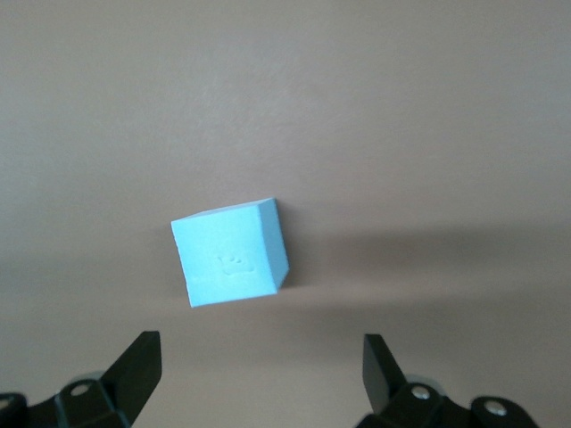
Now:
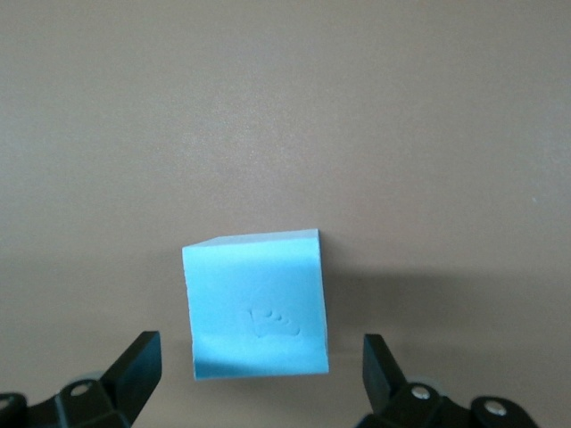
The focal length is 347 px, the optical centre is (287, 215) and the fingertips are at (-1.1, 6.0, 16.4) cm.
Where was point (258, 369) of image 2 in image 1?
[230, 295]
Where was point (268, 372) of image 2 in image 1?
[237, 296]
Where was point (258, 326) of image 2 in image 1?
[226, 268]
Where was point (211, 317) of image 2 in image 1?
[196, 265]
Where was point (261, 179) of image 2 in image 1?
[228, 165]
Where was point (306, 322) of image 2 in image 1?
[258, 262]
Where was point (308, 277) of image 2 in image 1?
[256, 231]
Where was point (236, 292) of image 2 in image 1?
[209, 246]
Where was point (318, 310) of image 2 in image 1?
[266, 256]
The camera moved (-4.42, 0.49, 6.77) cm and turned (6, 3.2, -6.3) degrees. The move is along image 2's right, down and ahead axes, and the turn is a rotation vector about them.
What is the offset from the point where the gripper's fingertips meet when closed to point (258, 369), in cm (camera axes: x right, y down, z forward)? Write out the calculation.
Match in image 1: (230, 295)
Lens distortion: small
Corrected for the turn = (230, 295) rotated by (-6, -3.2, 6.3) degrees = (197, 327)
Disparity in x = 197 - 258 = -61 px
Pixels from centre = 197 - 287 = -90 px
Depth = (focal length · move right - pixels from centre · move ahead) / disparity = (347 · (-4.42) - (-90) · 6.77) / (-61) = (-1533.74 - (-609.3)) / (-61) = -924.44 / (-61) = 15.2 cm
Right of the camera = (x - centre x) · depth / focal length = (258 - 287) · 15.2 / 347 = -1.3 cm
Down from the camera = (y - centre y) · depth / focal length = (369 - 215) · 15.2 / 347 = 6.7 cm
From the fingertips = (right, down, depth) - fingertips = (-1.3, 6.7, 15.2) - (-1.1, 6.0, 16.4) = (-0.2, 0.7, -1.2) cm
Would the fingertips close on that exact spot? yes
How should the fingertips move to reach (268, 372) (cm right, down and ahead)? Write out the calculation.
Match in image 1: (237, 296)
Lens distortion: small
Corrected for the turn = (237, 296) rotated by (-6, -3.2, 6.3) degrees = (204, 329)
Disparity in x = 204 - 268 = -64 px
Pixels from centre = 204 - 287 = -83 px
Depth = (focal length · move right - pixels from centre · move ahead) / disparity = (347 · (-4.42) - (-83) · 6.77) / (-64) = (-1533.74 - (-561.91)) / (-64) = -971.83 / (-64) = 15.2 cm
Right of the camera = (x - centre x) · depth / focal length = (268 - 287) · 15.2 / 347 = -0.8 cm
Down from the camera = (y - centre y) · depth / focal length = (372 - 215) · 15.2 / 347 = 6.9 cm
From the fingertips = (right, down, depth) - fingertips = (-0.8, 6.9, 15.2) - (-1.1, 6.0, 16.4) = (0.3, 0.9, -1.2) cm
Would the fingertips close on that exact spot? yes
